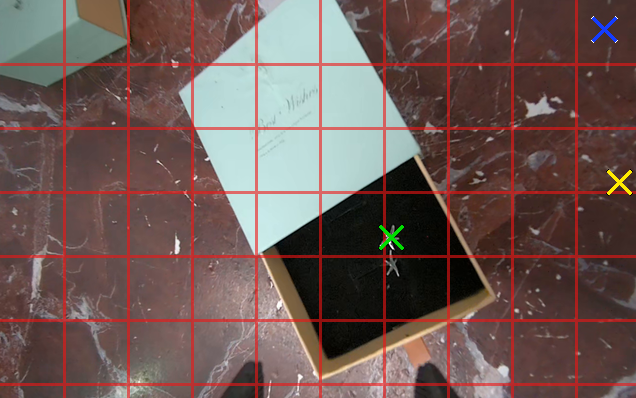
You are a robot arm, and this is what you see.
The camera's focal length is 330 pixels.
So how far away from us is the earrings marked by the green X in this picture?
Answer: 15.5 centimetres
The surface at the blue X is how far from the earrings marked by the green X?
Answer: 13.1 centimetres
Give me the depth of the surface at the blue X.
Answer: 14.0 centimetres
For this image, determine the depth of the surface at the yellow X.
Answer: 14.0 centimetres
